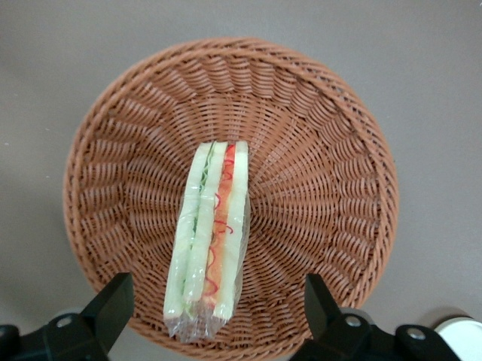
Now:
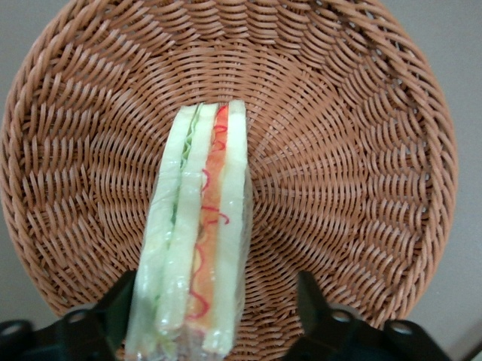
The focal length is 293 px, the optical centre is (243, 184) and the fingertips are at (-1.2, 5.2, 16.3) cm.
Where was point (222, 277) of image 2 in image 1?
[227, 269]
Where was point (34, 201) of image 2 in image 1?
[86, 211]
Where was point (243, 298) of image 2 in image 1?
[243, 286]
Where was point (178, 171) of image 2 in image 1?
[198, 194]
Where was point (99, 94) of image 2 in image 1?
[137, 130]
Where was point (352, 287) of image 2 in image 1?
[325, 283]
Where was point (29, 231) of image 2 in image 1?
[83, 233]
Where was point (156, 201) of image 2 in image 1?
[182, 216]
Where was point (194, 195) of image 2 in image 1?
[209, 212]
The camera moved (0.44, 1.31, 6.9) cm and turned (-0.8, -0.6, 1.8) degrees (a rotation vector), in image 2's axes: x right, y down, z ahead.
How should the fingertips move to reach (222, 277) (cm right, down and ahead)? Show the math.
Same point in image 1: (227, 269)
Lens distortion: small
Without the rotation = (227, 269) rotated by (0.8, 0.6, -1.8) degrees = (233, 265)
Disparity in y = 265 - 277 = -12 px
Pixels from centre = 265 - 184 = 81 px
Depth = (focal length * move down - pixels from centre * move ahead) / disparity = (293 * 1.31 - 81 * 6.9) / (-12) = (383.83 - 558.9) / (-12) = -175.07 / (-12) = 14.6 cm
Right of the camera = (x - centre x) * depth / focal length = (222 - 243) * 14.6 / 293 = -1.0 cm
Down from the camera = (y - centre y) * depth / focal length = (277 - 184) * 14.6 / 293 = 4.6 cm
From the fingertips = (right, down, depth) - fingertips = (-1.0, 4.6, 14.6) - (-1.2, 5.2, 16.3) = (0.2, -0.6, -1.7) cm
Is that point where the fingertips would close? yes
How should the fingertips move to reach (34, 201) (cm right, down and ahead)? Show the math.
Same point in image 1: (86, 211)
Lens distortion: small
Without the rotation = (86, 211) rotated by (0.8, 0.6, -1.8) degrees = (91, 212)
Disparity in x = 91 - 34 = 57 px
Pixels from centre = 91 - 243 = -152 px
Depth = (focal length * move right - pixels from centre * move ahead) / disparity = (293 * 0.44 - (-152) * 6.9) / 57 = (128.92 - (-1048.8)) / 57 = 1177.72 / 57 = 20.7 cm
Right of the camera ≈ -14.9 cm
Down from the camera ≈ 1.3 cm
From the fingertips = (right, down, depth) - fingertips = (-14.9, 1.3, 20.7) - (-1.2, 5.2, 16.3) = (-13.7, -3.9, 4.4) cm
Is that point where the fingertips would close? no
